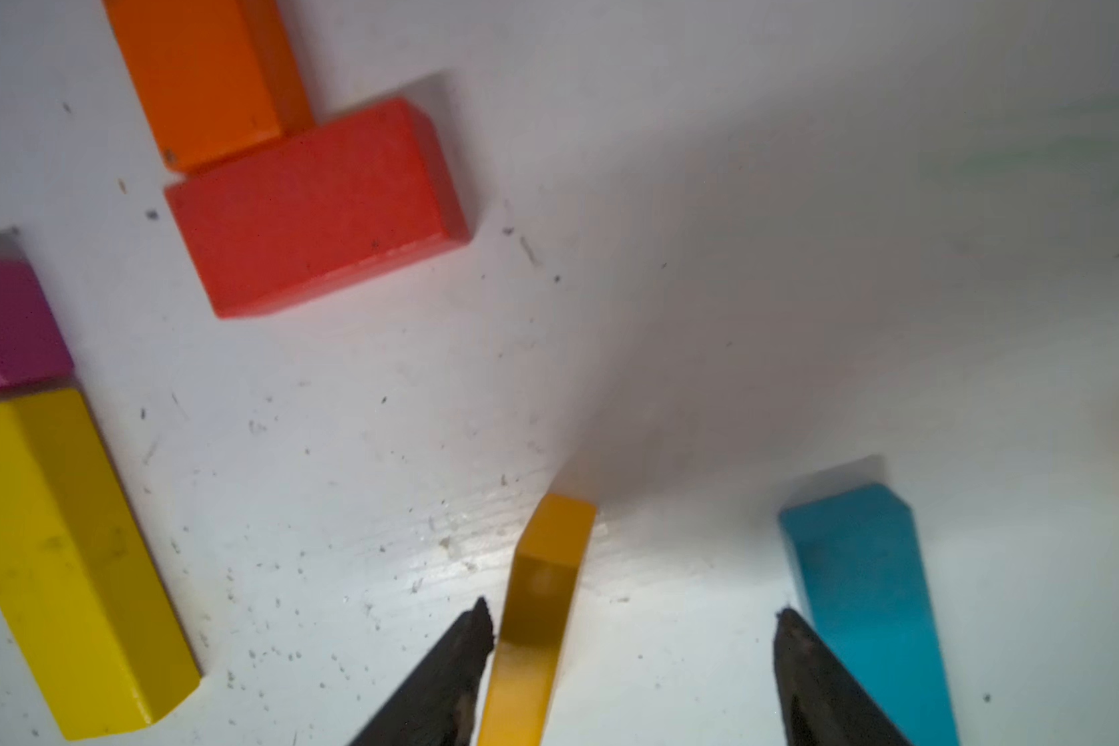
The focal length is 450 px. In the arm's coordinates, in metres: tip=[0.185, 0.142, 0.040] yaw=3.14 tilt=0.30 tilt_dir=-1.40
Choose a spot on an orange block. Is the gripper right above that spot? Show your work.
Orange block: pixel (202, 65)
Spot straight below the gripper: (628, 546)
Error right in the picture ≈ -0.092 m
Error up in the picture ≈ 0.112 m
Picture right, in the arm's axes = (cos(yaw), sin(yaw)) = (cos(3.14), sin(3.14)) = (-1.000, 0.002)
Picture up, in the arm's axes = (-sin(yaw), cos(yaw)) = (-0.002, -1.000)
Move = error right × picture right + error up × picture up = -0.092 × (-1.000, 0.002) + 0.112 × (-0.002, -1.000) = (0.092, -0.112) m
Target = tip + move = (0.185, 0.142) + (0.092, -0.112) = (0.277, 0.030) m
Distance to move = √(0.092² + (-0.112)²) = 0.145 m
Lined up (within 0.02 m)? 0.145 ≥ 0.02, so no
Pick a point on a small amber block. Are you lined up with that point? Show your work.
Small amber block: pixel (538, 606)
Spot straight below the gripper: (628, 546)
Error right in the picture ≈ -0.019 m
Error up in the picture ≈ 0.004 m
Picture right, in the arm's axes = (cos(yaw), sin(yaw)) = (cos(3.14), sin(3.14)) = (-1.000, 0.002)
Picture up, in the arm's axes = (-sin(yaw), cos(yaw)) = (-0.002, -1.000)
Move = error right × picture right + error up × picture up = -0.019 × (-1.000, 0.002) + 0.004 × (-0.002, -1.000) = (0.019, -0.004) m
Target = tip + move = (0.185, 0.142) + (0.019, -0.004) = (0.204, 0.138) m
Distance to move = √(0.019² + (-0.004)²) = 0.019 m
Lined up (within 0.02 m)? 0.019 < 0.02, so yes
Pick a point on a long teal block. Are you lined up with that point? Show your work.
Long teal block: pixel (868, 590)
Spot straight below the gripper: (628, 546)
Error right in the picture ≈ 0.060 m
Error up in the picture ≈ -0.002 m
Picture right, in the arm's axes = (cos(yaw), sin(yaw)) = (cos(3.14), sin(3.14)) = (-1.000, 0.002)
Picture up, in the arm's axes = (-sin(yaw), cos(yaw)) = (-0.002, -1.000)
Move = error right × picture right + error up × picture up = 0.060 × (-1.000, 0.002) + (-0.002) × (-0.002, -1.000) = (-0.060, 0.002) m
Target = tip + move = (0.185, 0.142) + (-0.060, 0.002) = (0.125, 0.144) m
Distance to move = √((-0.060)² + 0.002²) = 0.060 m
Lined up (within 0.02 m)? 0.060 ≥ 0.02, so no
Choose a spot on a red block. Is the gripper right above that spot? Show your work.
Red block: pixel (312, 210)
Spot straight below the gripper: (628, 546)
Error right in the picture ≈ -0.071 m
Error up in the picture ≈ 0.084 m
Picture right, in the arm's axes = (cos(yaw), sin(yaw)) = (cos(3.14), sin(3.14)) = (-1.000, 0.002)
Picture up, in the arm's axes = (-sin(yaw), cos(yaw)) = (-0.002, -1.000)
Move = error right × picture right + error up × picture up = -0.071 × (-1.000, 0.002) + 0.084 × (-0.002, -1.000) = (0.071, -0.084) m
Target = tip + move = (0.185, 0.142) + (0.071, -0.084) = (0.256, 0.058) m
Distance to move = √(0.071² + (-0.084)²) = 0.110 m
Lined up (within 0.02 m)? 0.110 ≥ 0.02, so no
